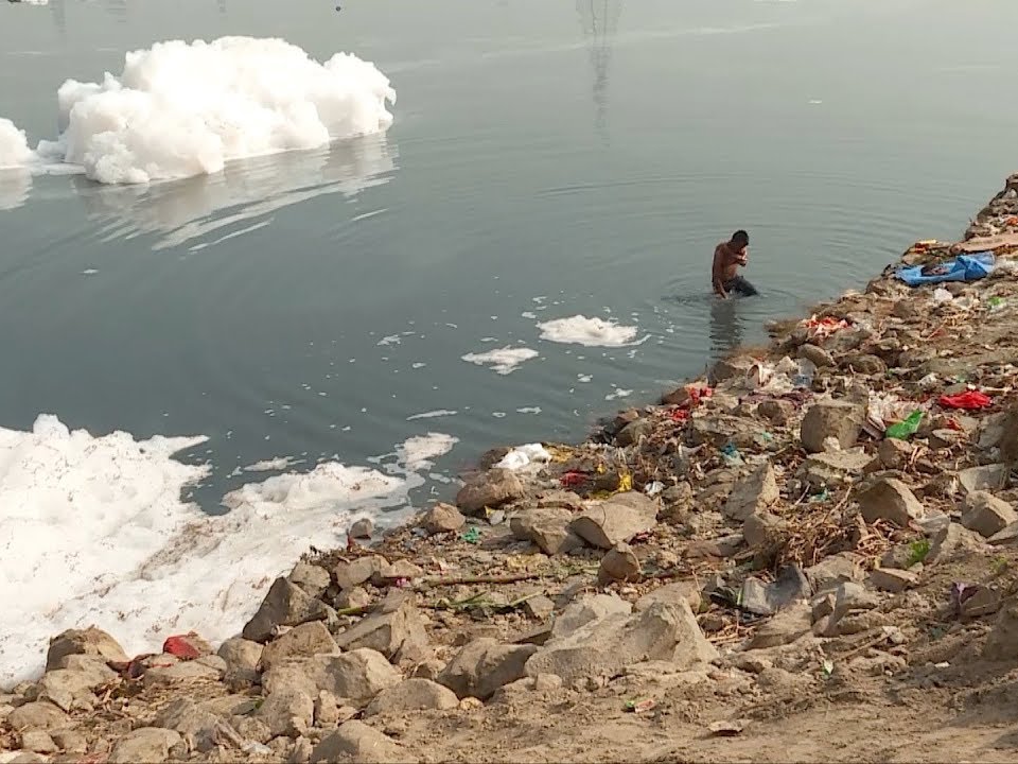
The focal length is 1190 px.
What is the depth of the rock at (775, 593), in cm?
636.7
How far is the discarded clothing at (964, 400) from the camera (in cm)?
894.5
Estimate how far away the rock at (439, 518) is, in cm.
868.8
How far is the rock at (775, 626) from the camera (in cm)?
571.5
